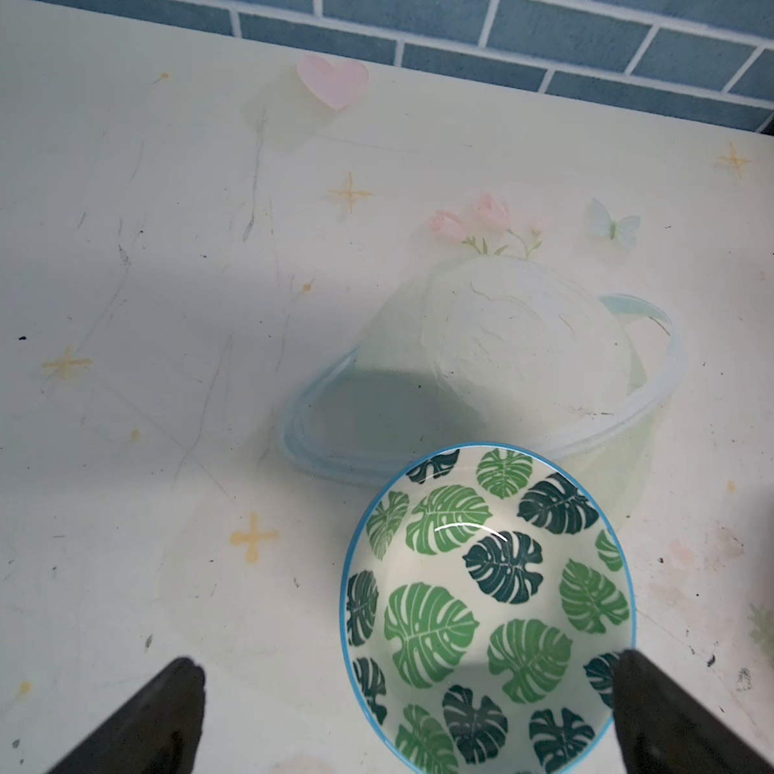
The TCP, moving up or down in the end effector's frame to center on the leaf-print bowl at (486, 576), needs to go 8.5 cm down.
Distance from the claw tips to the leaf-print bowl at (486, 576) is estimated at 13.7 cm.
